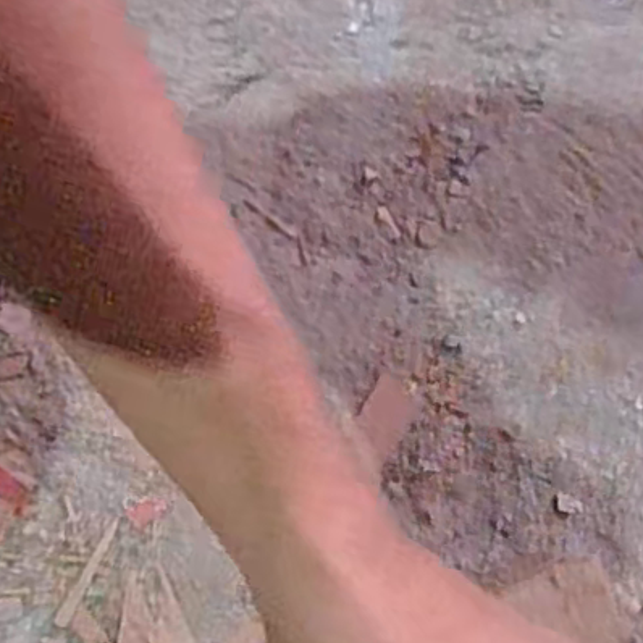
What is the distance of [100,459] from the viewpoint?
1.316 feet

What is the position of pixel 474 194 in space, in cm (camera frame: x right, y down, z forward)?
(7.0, -5.6, 42.6)

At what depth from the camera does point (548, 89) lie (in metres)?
0.438

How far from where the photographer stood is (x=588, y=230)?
1.349 ft

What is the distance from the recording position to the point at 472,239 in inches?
16.52

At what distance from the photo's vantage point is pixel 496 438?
0.387 meters

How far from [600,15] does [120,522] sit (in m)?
0.322

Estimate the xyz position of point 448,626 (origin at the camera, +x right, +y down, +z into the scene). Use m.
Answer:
(0.030, 0.074, 0.211)

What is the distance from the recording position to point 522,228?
41.5cm

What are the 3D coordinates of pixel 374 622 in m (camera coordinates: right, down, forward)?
(0.012, 0.070, 0.205)

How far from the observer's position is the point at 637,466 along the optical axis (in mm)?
376

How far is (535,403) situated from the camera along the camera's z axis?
1.275 ft

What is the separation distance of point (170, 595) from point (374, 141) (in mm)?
224

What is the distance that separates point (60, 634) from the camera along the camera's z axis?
1.244 ft

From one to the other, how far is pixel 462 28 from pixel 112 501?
272 mm
